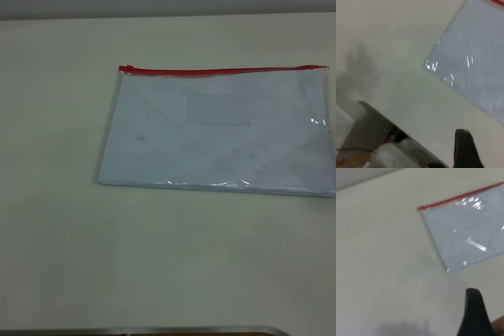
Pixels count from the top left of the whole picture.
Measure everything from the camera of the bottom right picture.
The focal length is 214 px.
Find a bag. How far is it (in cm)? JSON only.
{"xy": [478, 227], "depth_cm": 55.0}
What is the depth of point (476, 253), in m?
0.533
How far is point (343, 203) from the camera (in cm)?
54.0
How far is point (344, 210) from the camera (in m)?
0.536
